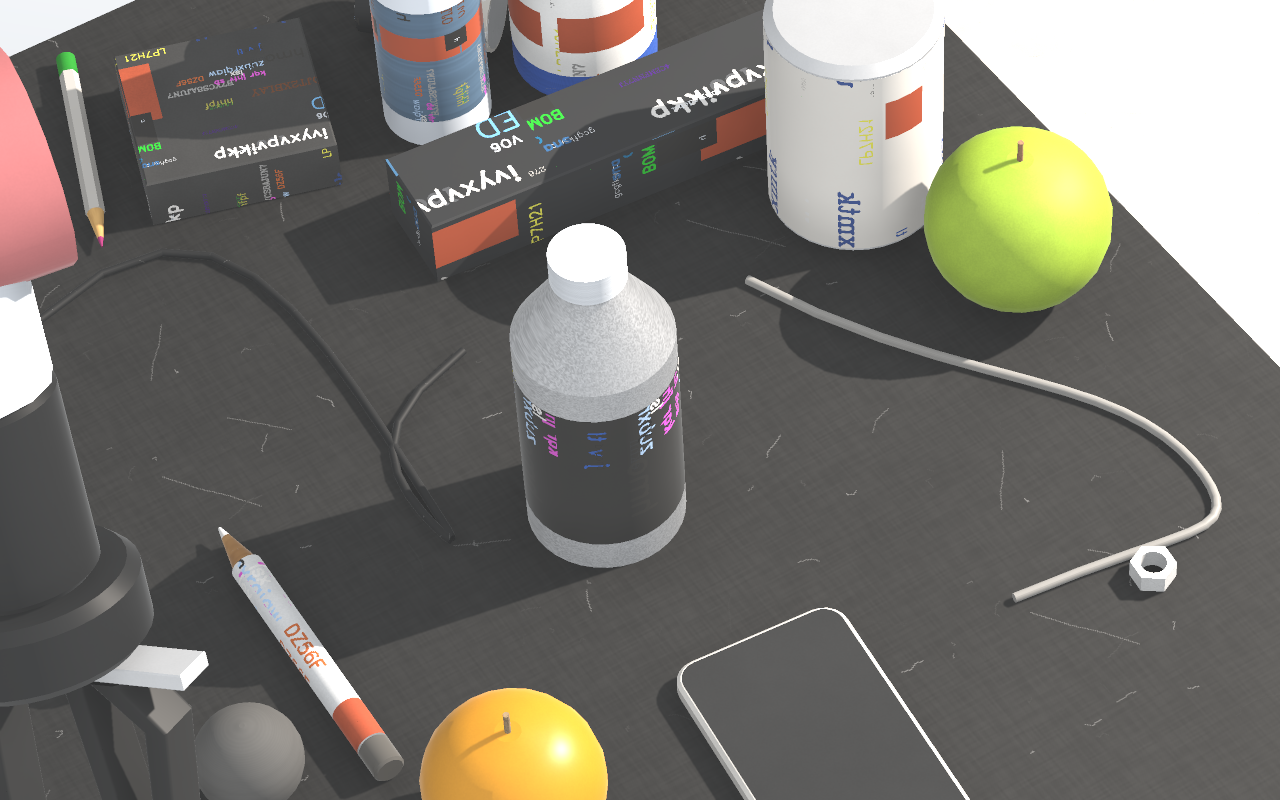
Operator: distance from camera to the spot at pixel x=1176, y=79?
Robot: 273 cm
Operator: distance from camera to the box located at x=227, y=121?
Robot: 184 cm
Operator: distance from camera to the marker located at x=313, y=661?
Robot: 167 cm
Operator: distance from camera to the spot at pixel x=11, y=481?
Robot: 139 cm
